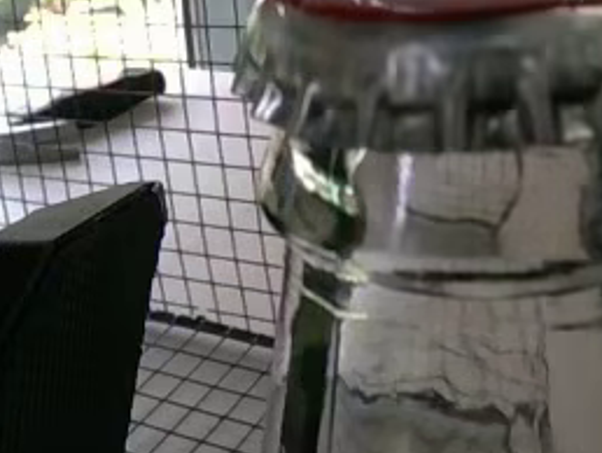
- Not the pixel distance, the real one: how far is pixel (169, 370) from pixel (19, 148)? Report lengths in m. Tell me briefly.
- About 0.285 meters apart.
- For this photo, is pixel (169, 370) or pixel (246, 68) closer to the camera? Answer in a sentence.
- Pretty sure it's pixel (246, 68).
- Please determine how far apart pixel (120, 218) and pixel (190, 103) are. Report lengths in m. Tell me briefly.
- About 0.605 meters apart.
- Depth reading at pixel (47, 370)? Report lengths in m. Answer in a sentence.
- Pixel (47, 370) sits about 0.072 meters away.
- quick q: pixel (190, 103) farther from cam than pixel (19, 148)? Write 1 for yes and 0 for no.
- 1
